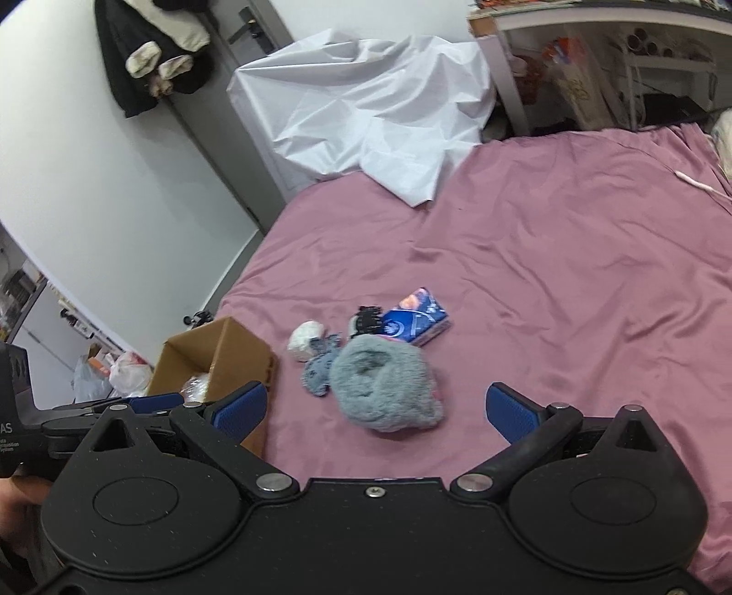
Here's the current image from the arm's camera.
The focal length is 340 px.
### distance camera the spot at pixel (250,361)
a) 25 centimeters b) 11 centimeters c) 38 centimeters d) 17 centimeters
c) 38 centimeters

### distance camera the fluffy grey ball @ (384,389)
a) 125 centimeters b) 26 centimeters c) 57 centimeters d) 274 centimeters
b) 26 centimeters

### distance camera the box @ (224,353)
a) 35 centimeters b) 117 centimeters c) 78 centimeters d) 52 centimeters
a) 35 centimeters

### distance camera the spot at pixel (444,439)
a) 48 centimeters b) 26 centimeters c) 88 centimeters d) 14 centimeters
b) 26 centimeters

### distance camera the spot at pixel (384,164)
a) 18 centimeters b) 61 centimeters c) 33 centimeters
b) 61 centimeters

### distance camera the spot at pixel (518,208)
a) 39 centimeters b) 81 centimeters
a) 39 centimeters

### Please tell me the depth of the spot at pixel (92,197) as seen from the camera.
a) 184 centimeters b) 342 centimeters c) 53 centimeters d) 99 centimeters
d) 99 centimeters

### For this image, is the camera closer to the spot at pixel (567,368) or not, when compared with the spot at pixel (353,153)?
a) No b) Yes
b) Yes

